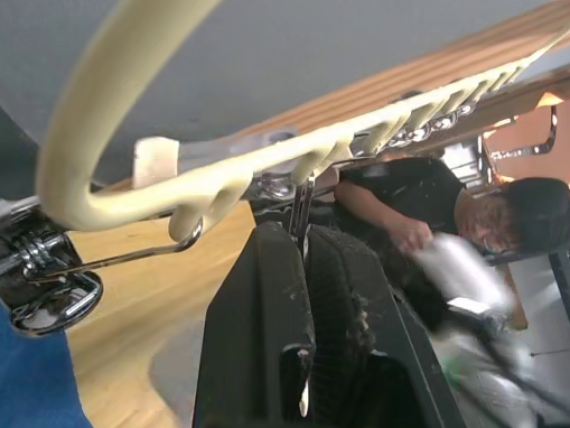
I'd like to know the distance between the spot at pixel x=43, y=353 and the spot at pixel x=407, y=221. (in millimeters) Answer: 775mm
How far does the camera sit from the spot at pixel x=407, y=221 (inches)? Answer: 37.1in
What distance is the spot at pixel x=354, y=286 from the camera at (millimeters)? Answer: 71mm
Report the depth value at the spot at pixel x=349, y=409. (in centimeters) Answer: 6.5cm
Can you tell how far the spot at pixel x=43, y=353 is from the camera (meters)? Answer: 0.298m
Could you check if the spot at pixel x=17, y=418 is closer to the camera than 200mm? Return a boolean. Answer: False
